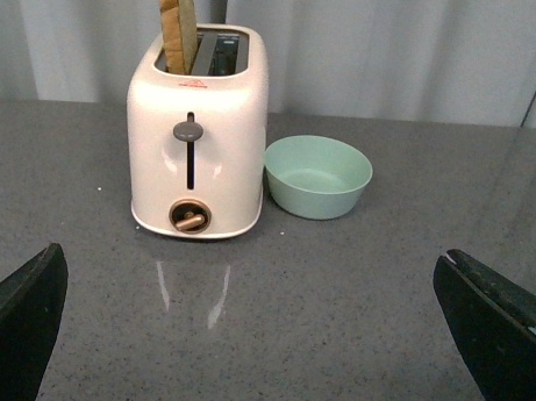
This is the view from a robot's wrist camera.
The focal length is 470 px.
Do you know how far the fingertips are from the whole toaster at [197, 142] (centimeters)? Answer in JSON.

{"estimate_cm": 29.8}

